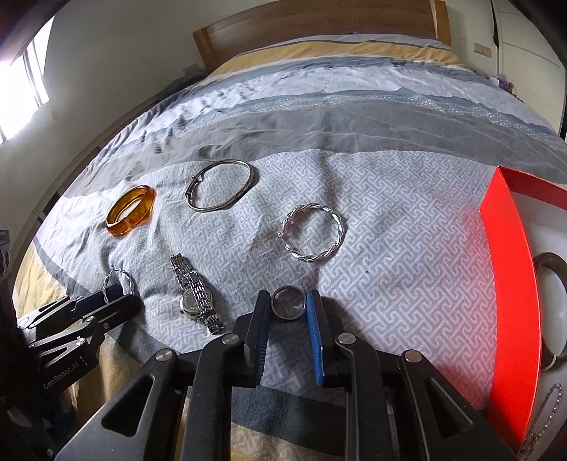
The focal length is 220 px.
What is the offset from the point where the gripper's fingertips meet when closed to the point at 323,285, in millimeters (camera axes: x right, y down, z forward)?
(17, -14, -19)

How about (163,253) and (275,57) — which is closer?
(163,253)

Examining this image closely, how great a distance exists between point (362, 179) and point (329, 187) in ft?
0.083

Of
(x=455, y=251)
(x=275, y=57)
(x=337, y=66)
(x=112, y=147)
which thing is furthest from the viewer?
(x=275, y=57)

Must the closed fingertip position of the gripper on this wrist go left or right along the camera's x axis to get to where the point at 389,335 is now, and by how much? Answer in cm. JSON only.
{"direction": "right", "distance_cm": 4.4}

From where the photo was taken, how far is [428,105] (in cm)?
22.3

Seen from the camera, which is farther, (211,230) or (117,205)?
(117,205)

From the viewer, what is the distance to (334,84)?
1.173 feet

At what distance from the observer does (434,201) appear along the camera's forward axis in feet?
0.391

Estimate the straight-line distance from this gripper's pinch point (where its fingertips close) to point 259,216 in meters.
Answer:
0.063

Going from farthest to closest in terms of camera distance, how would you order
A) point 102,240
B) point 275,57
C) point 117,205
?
point 275,57, point 117,205, point 102,240

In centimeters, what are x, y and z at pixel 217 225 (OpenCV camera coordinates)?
(-5.3, -1.2, 15.7)

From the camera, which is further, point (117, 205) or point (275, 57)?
point (275, 57)

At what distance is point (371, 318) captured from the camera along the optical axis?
0.303ft

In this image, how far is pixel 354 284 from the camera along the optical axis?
0.105 metres

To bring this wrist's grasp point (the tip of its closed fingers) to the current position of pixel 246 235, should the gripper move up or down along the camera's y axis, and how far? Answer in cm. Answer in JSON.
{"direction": "up", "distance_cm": 4.1}

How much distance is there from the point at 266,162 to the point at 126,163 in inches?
15.74

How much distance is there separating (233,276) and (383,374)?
0.318ft

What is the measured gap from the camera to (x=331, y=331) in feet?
0.272

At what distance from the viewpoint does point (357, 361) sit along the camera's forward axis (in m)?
0.065

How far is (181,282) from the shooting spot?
133 mm

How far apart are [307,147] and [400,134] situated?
0.096 metres

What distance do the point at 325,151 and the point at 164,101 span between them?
3.883 feet

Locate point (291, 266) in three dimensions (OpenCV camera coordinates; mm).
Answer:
(2, 14, 122)

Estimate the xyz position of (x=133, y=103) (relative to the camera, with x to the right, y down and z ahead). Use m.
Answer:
(-1.223, -1.088, 1.129)

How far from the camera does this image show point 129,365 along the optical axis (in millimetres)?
96

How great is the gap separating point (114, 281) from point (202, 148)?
0.180 metres
